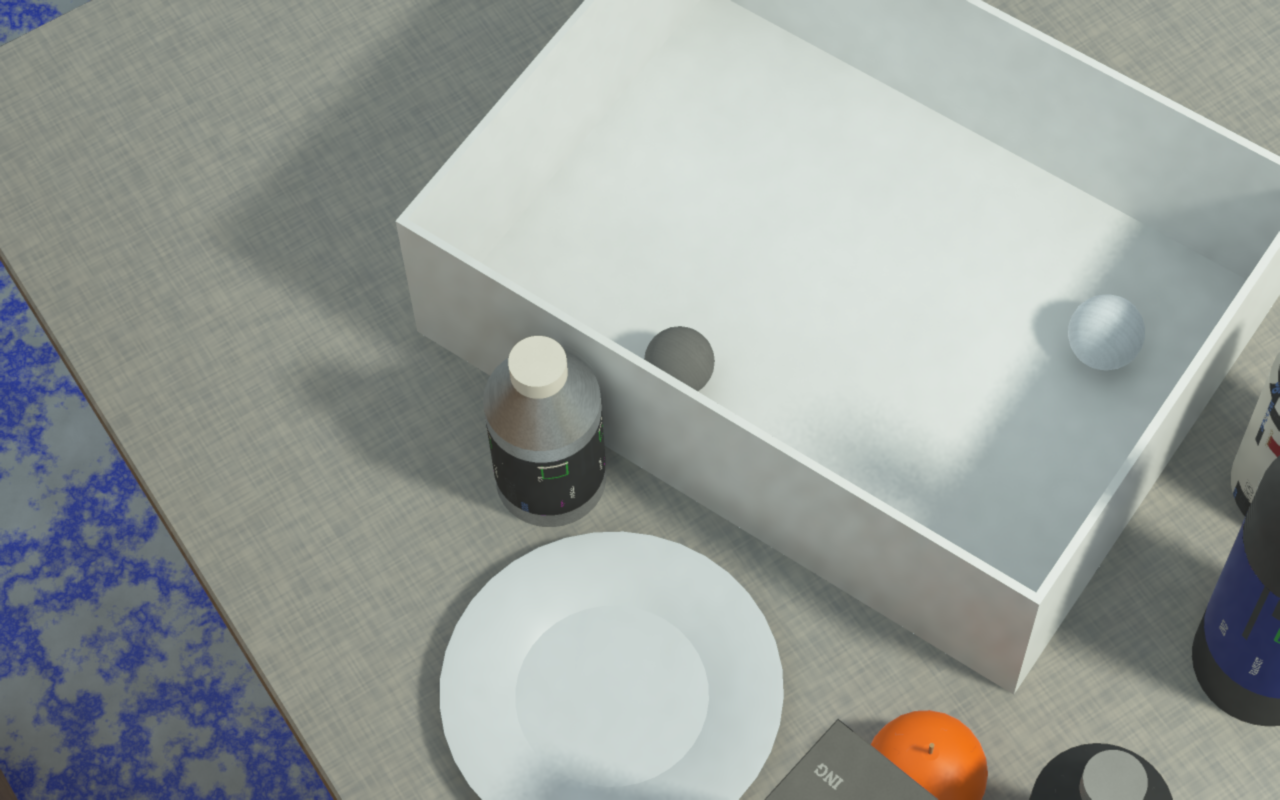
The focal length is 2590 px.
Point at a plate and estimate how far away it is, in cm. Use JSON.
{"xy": [611, 676], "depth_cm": 139.0}
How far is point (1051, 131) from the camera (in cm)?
150.2
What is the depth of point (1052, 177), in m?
1.535
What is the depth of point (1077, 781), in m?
1.230
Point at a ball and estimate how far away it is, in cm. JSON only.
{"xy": [682, 355], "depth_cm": 143.9}
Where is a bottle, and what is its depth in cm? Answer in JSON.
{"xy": [545, 433], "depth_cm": 135.0}
